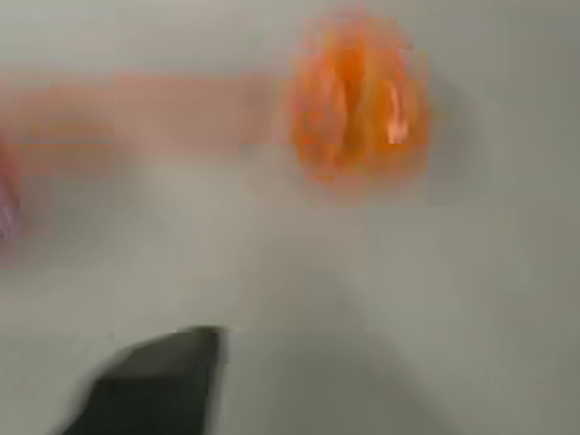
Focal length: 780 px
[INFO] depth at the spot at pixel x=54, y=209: 12.4 cm
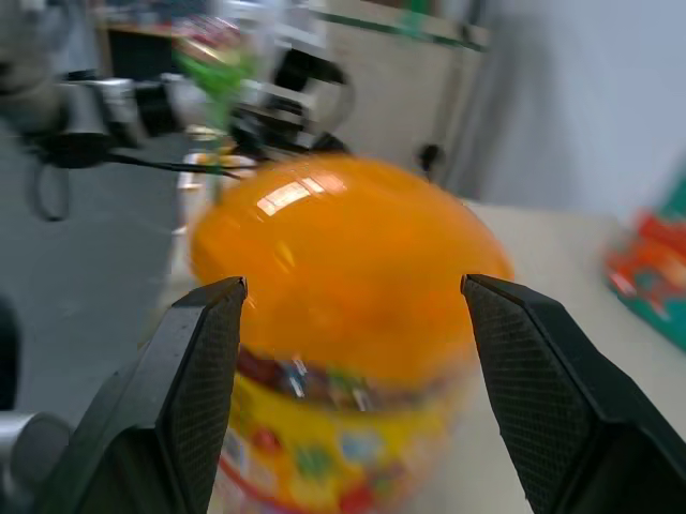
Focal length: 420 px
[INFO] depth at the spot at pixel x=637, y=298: 50.8 cm
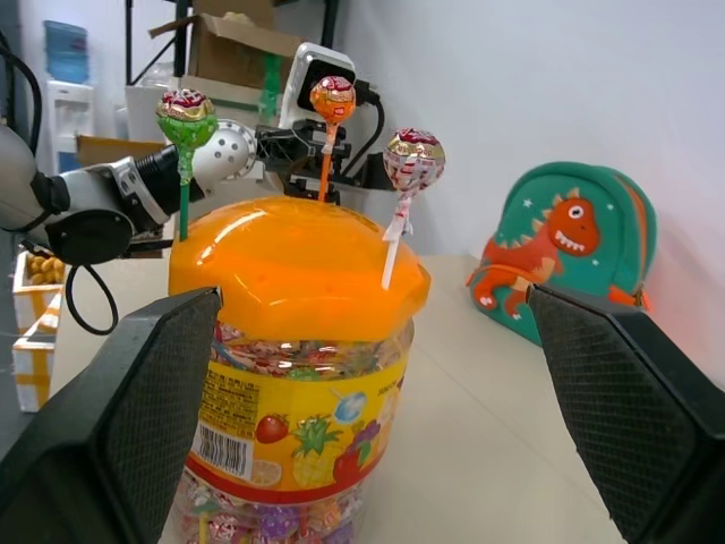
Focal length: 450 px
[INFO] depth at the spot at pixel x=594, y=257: 60.4 cm
